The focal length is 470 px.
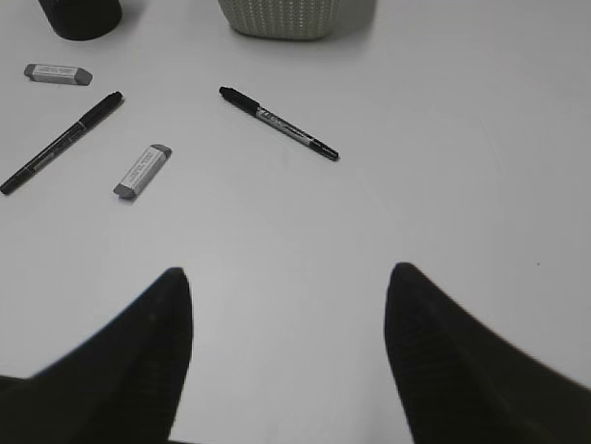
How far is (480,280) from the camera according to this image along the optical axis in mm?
366

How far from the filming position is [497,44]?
49.7cm

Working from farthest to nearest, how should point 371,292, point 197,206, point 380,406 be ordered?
point 197,206, point 371,292, point 380,406

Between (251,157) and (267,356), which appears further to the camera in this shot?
(251,157)

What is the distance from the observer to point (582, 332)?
1.137ft

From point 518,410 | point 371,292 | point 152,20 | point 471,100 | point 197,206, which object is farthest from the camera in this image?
point 152,20

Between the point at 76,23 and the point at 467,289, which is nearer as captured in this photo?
the point at 467,289

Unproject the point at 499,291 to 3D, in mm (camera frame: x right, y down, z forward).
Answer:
(154, 52, 362)

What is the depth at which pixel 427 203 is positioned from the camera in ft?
1.313

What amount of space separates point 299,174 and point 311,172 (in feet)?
0.037

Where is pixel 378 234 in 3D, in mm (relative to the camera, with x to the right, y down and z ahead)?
(68, 10, 386)

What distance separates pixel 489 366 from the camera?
77 millimetres

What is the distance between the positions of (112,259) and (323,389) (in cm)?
19.1

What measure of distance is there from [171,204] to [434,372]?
0.341 metres

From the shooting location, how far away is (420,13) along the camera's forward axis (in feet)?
1.714

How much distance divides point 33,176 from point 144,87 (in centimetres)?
13.4

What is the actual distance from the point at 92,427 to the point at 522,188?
1.349 ft

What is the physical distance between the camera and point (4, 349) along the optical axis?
1.128 feet

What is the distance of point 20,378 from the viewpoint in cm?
33.5

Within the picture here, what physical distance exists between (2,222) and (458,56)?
1.496 ft

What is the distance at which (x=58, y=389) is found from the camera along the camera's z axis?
71 millimetres

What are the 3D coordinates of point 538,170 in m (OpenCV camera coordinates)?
(0.213, -0.045, 0.416)

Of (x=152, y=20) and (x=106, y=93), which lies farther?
(x=152, y=20)
